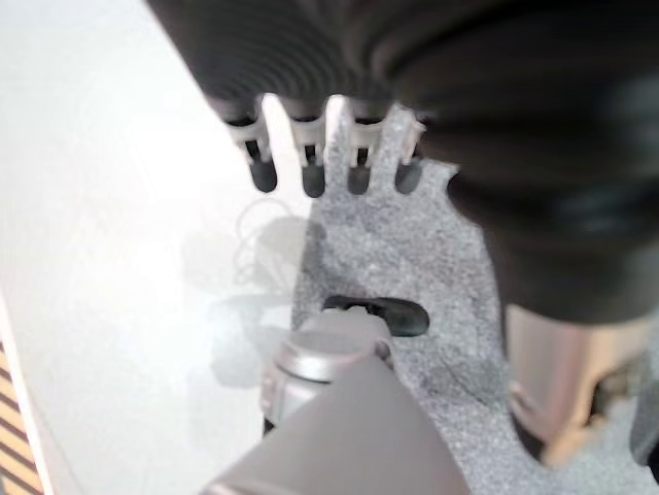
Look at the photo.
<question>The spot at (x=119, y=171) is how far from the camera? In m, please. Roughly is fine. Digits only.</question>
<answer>0.64</answer>
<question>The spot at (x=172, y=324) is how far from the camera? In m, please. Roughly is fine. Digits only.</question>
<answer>0.64</answer>
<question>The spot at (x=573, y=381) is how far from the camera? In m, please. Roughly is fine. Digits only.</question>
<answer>0.07</answer>
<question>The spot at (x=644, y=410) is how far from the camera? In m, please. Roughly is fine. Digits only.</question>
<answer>0.63</answer>
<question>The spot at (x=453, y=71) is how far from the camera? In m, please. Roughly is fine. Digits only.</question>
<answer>0.05</answer>
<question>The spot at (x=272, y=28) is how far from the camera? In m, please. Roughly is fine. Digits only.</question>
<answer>0.06</answer>
